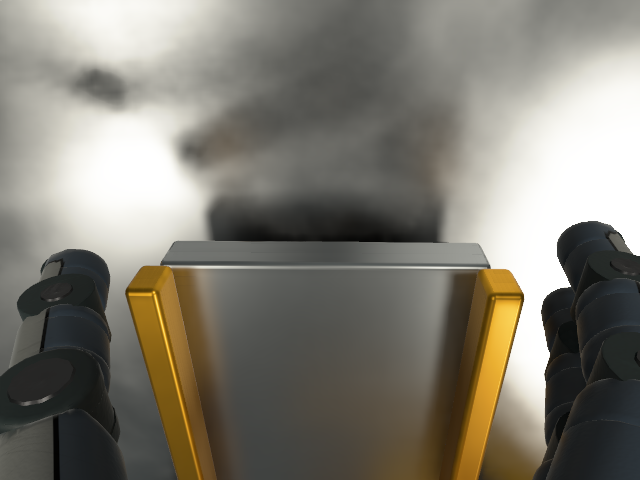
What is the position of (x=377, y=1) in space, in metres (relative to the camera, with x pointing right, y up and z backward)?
(0.016, 0.065, -0.125)

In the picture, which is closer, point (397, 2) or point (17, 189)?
point (397, 2)

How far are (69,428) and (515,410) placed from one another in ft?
0.62

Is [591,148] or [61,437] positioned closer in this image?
[61,437]

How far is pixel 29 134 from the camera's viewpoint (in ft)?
0.49

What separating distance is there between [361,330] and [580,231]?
0.07m

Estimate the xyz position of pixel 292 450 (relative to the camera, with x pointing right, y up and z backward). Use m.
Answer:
(-0.011, -0.083, -0.179)

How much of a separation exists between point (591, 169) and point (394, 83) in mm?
70

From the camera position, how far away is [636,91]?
0.13 metres

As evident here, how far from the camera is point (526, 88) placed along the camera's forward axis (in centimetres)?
13.5

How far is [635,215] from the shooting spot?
0.15 meters

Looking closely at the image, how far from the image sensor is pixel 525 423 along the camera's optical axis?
207mm

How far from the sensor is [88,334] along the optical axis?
0.296 ft

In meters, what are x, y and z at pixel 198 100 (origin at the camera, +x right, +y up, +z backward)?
(-0.037, 0.043, -0.141)

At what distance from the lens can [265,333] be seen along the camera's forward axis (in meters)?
0.15

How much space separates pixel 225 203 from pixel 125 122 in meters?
0.04

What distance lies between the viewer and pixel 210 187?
15.5 cm

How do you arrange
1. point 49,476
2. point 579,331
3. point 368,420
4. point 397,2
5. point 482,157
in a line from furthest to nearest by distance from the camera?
1. point 368,420
2. point 482,157
3. point 397,2
4. point 579,331
5. point 49,476

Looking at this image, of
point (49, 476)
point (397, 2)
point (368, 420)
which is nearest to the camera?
point (49, 476)

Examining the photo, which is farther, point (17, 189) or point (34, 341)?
point (17, 189)

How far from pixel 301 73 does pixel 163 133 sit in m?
0.05

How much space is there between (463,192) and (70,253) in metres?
0.12

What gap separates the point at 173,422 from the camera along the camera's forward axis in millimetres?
153
